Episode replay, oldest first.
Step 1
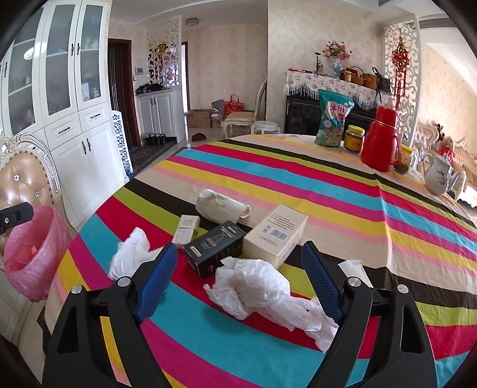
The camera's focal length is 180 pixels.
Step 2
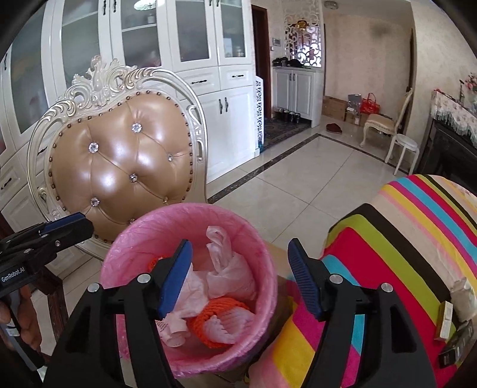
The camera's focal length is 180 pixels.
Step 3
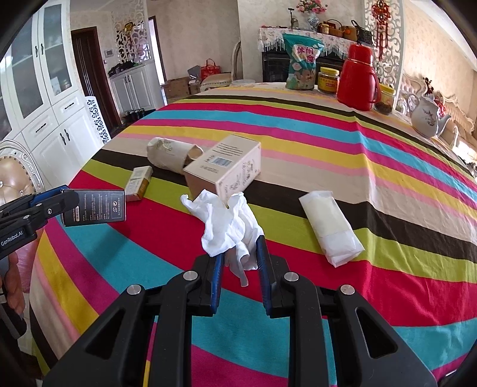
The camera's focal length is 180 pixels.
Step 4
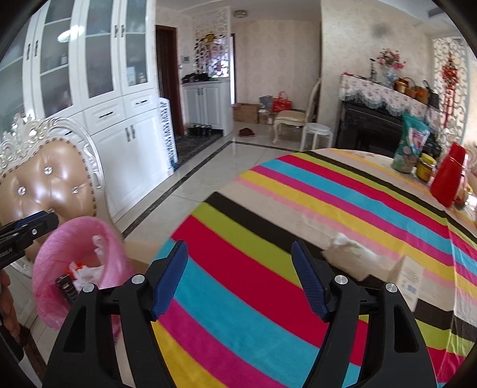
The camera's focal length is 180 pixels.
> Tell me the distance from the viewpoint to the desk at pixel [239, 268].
About 0.267m.
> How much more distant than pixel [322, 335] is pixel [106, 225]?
About 0.108m.
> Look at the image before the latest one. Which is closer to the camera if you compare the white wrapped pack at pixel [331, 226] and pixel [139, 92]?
The white wrapped pack at pixel [331, 226].
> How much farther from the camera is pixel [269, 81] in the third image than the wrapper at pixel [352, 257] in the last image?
1.696m.
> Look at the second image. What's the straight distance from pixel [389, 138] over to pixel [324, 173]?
About 2.185m.
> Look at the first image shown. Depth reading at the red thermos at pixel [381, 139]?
About 0.486m.
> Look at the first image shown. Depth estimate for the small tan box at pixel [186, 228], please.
About 0.290m.
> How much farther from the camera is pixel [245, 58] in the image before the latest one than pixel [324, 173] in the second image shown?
0.299m.
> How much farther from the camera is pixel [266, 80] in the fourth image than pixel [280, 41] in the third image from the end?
1.057m.
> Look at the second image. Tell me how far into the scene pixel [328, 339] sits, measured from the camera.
About 0.041m.
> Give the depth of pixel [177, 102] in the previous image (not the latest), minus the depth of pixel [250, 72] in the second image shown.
-0.811m.
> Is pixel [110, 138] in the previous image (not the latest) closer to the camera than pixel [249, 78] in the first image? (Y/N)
Y.
